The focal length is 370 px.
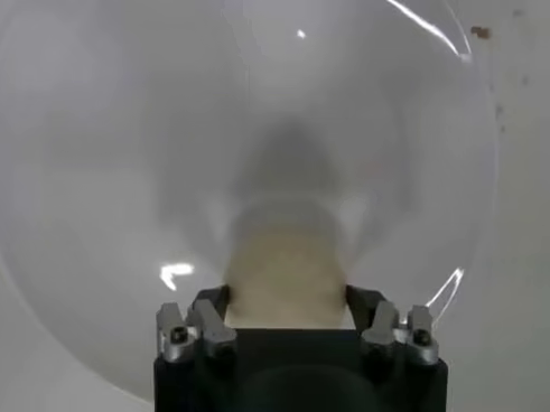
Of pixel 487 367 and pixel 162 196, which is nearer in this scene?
pixel 162 196

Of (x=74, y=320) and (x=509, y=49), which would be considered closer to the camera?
(x=74, y=320)

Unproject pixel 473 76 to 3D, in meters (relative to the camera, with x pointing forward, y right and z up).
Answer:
(0.238, 0.128, 0.084)

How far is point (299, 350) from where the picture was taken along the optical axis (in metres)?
0.150

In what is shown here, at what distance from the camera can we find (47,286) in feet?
0.754

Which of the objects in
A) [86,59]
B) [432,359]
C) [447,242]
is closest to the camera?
[432,359]

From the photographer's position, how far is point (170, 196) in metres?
0.239

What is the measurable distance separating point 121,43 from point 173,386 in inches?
7.91

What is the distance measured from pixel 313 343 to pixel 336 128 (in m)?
0.147

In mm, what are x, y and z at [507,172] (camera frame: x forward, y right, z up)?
(264, 167, 24)

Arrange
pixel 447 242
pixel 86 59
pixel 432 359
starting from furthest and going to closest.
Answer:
pixel 447 242 → pixel 86 59 → pixel 432 359

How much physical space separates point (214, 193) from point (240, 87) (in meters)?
0.071

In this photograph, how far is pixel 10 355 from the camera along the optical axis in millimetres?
233

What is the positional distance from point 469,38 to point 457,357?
0.227 metres

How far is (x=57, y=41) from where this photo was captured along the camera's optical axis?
0.708 feet

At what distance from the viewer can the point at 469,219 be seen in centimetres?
25.0

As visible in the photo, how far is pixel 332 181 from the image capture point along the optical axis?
0.249 m

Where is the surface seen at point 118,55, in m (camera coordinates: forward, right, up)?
(0.227, -0.098, 0.094)

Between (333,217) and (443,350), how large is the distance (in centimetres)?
12.7

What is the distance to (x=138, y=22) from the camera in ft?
0.736

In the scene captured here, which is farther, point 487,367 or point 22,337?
point 487,367

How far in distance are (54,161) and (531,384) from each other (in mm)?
373

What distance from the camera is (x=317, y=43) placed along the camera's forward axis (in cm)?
24.0
